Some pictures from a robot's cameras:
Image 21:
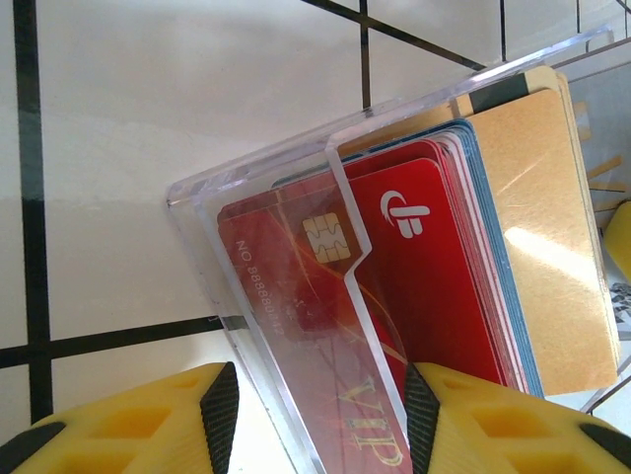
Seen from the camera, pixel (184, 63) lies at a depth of 10.2 cm.
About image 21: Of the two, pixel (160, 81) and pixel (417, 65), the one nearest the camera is pixel (160, 81).
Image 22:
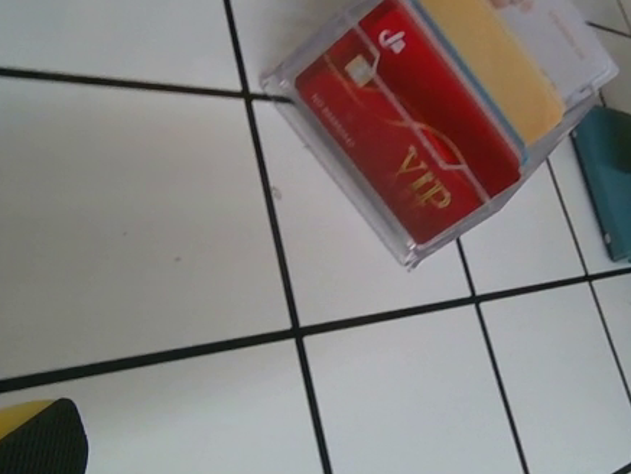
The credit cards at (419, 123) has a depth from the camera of 23.0 cm.
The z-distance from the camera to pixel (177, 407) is 18.5 cm.
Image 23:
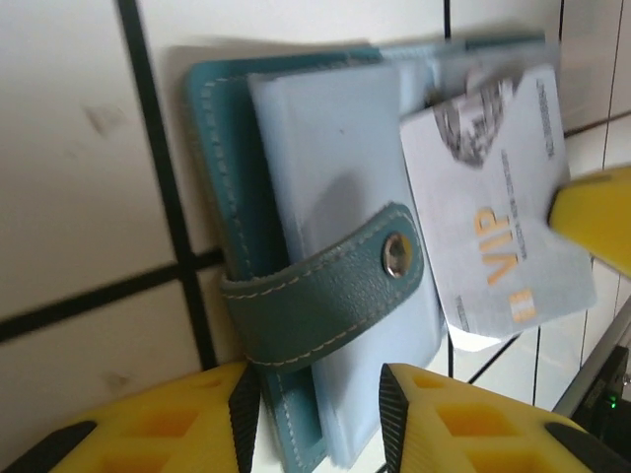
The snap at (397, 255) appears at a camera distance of 8.7 cm.
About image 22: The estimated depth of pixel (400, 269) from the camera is 25.3 cm.
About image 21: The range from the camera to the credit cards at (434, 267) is 7.8 cm.
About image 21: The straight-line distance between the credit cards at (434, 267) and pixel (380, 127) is 3.7 cm.
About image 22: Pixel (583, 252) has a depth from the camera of 33.1 cm.
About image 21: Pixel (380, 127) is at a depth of 9.3 cm.
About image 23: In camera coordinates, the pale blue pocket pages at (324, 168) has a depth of 8.5 cm.
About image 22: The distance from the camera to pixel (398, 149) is 23.7 cm.
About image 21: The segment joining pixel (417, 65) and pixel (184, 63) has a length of 9.8 cm.
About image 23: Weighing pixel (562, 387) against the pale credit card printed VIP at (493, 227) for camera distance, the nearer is the pale credit card printed VIP at (493, 227).
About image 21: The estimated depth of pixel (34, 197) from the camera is 8.2 cm.
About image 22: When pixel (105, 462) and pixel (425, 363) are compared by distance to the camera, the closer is pixel (105, 462).
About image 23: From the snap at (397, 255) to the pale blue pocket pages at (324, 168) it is 2.5 cm.
